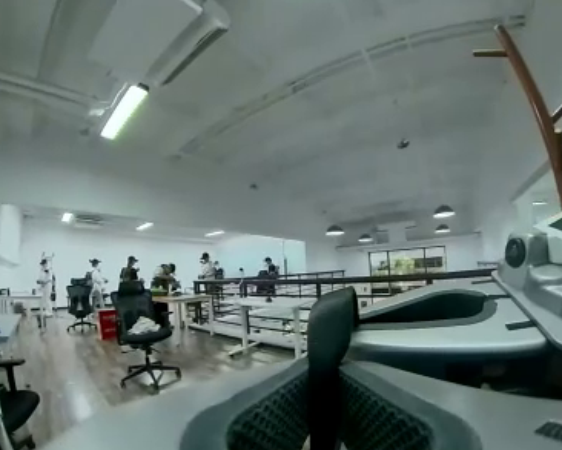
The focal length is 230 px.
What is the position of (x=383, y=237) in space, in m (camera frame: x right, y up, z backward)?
(2.391, -0.268, -5.102)

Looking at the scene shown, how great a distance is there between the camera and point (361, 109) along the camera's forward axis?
10.811ft

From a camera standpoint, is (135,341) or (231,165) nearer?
(135,341)

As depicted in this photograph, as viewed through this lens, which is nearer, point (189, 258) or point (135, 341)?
point (135, 341)

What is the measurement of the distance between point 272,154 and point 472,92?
12.044 feet

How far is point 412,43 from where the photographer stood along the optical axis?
182.0 cm

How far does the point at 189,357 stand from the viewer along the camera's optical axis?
2.927 meters

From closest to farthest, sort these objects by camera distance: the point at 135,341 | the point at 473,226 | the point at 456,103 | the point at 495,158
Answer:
the point at 135,341 < the point at 456,103 < the point at 495,158 < the point at 473,226

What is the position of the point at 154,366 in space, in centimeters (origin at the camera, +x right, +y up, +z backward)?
(-146.5, -152.2, -222.2)

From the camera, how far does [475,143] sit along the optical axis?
371.3 cm

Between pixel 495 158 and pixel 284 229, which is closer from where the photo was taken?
pixel 495 158

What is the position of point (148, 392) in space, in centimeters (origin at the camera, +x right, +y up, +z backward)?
(-138.3, -160.4, -187.0)

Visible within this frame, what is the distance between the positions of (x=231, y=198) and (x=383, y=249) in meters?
3.634

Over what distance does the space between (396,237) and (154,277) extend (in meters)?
5.307

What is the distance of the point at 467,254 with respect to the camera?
436.3cm

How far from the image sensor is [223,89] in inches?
109.24

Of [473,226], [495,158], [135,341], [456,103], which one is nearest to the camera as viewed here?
[135,341]

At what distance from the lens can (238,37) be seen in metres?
2.034

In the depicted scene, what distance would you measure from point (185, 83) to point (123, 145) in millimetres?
1839

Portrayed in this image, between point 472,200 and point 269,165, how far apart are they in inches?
191.95

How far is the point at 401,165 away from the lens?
479.9cm

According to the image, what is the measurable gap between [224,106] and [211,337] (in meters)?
3.762

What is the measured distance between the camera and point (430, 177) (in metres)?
4.760
